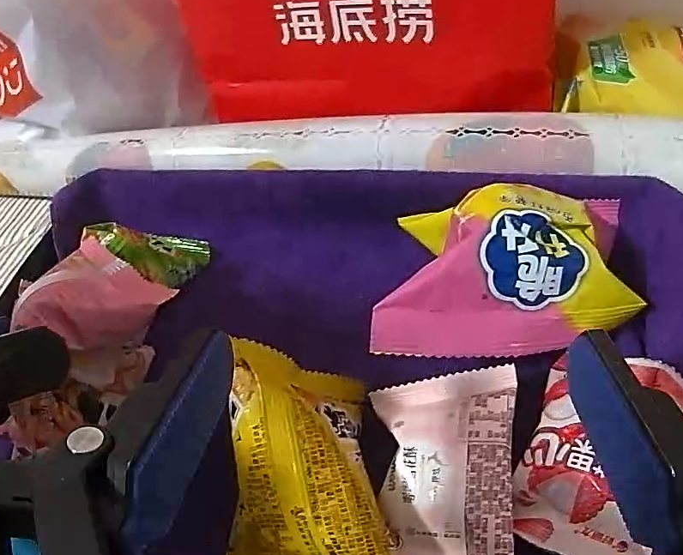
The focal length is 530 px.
- between pixel (66, 463) and pixel (401, 408) which is further from camera
- pixel (401, 408)
- If I'm looking through this camera, how far away is pixel (669, 183), in centimetres?
- 21.2cm
- Of pixel (533, 484) and pixel (474, 206), which sits deeper in the scene?
- pixel (474, 206)
- What's the depth to pixel (643, 288), in centimetres?
- 19.7cm
- I want to know how far pixel (275, 474) is from the camera. I need it in centimetres.
- 14.8cm
